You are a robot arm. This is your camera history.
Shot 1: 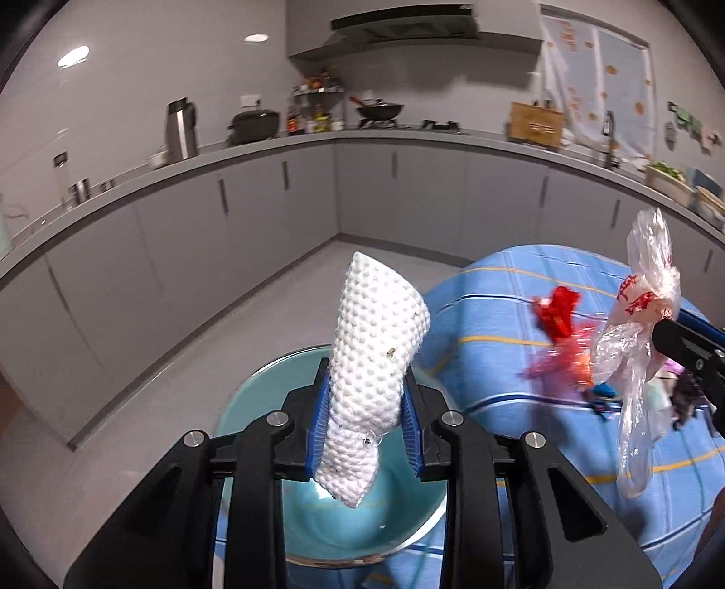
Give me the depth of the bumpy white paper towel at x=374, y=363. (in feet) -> 0.3 feet
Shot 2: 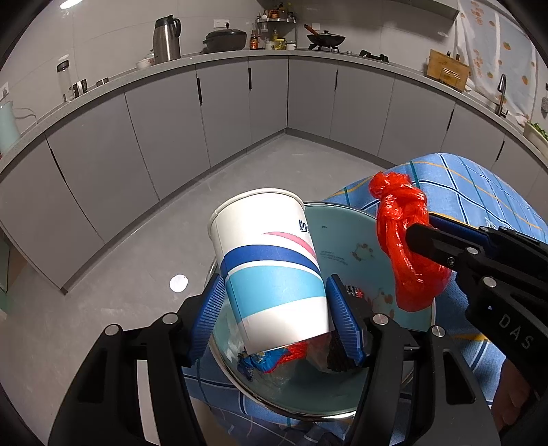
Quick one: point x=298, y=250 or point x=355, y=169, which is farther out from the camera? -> point x=355, y=169
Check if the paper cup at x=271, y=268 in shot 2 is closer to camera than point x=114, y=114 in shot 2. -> yes
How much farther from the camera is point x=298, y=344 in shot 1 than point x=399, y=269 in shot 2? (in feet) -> 3.4 feet
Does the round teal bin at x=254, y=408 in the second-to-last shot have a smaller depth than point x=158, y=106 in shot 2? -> yes
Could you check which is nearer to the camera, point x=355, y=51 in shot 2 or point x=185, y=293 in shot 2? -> point x=185, y=293 in shot 2
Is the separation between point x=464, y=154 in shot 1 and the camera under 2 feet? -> no
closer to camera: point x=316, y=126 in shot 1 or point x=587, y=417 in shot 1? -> point x=587, y=417 in shot 1
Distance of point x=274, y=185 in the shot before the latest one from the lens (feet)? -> 4.1 feet
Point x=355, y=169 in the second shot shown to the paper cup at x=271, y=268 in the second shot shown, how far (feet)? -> 4.9 feet
